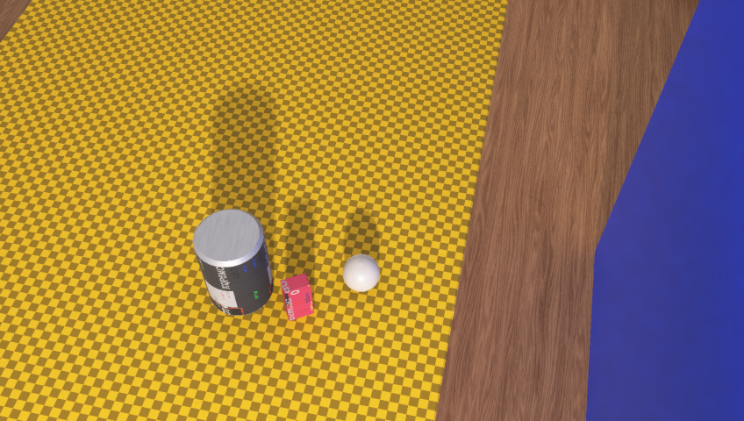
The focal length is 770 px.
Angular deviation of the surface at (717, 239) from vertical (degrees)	0
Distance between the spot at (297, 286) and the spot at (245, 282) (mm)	56
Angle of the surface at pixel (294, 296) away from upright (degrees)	0
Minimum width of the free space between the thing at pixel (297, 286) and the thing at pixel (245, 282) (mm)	20
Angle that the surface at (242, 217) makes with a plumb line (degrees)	89
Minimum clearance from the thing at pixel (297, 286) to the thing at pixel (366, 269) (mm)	43
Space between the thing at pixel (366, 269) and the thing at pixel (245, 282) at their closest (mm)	80
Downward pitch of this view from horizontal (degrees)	53
